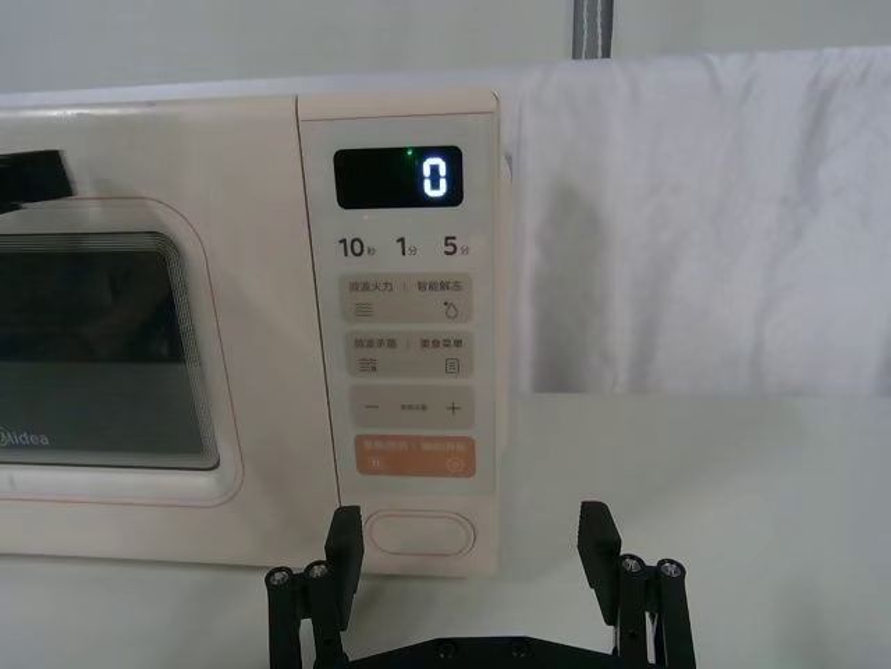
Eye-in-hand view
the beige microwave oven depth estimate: 0.254 m
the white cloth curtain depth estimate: 0.548 m
